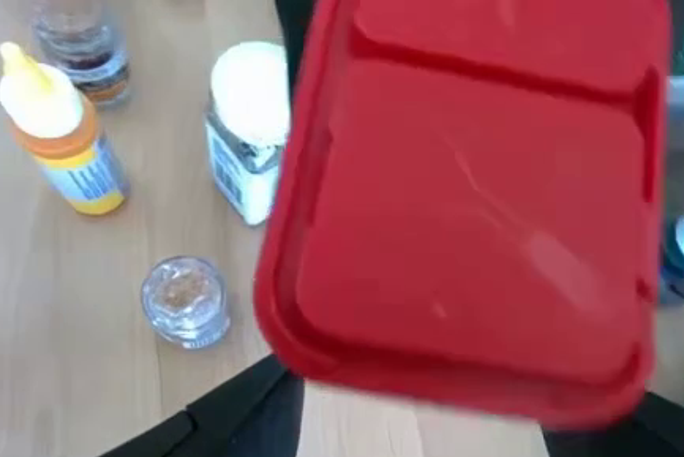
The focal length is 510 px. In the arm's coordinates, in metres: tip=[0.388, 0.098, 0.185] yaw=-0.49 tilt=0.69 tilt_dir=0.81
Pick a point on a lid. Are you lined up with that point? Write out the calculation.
Lid: pixel (346, 356)
Going straight down, the gripper lands at: (426, 368)
Offset right in the picture ≈ -0.024 m
Offset up in the picture ≈ -0.006 m (as if seen from straight overhead; perspective puts the point's pixel above the landing spot)
Picture right, in the arm's axes = (cos(yaw), sin(yaw)) = (cos(-0.49), sin(-0.49)) = (0.882, -0.471)
Picture up, in the arm's axes = (-sin(yaw), cos(yaw)) = (0.471, 0.882)
Move = offset right * picture right + offset up * picture up = -0.024 * (0.882, -0.471) + (-0.006) * (0.471, 0.882) = (-0.024, 0.006) m
Target = tip + move = (0.388, 0.098) + (-0.024, 0.006) = (0.364, 0.104) m
Length of the move = sqrt((-0.024)^2 + 0.006^2) = 0.025 m
Lined up (within 0.02 m)? 0.025 >= 0.02, so no
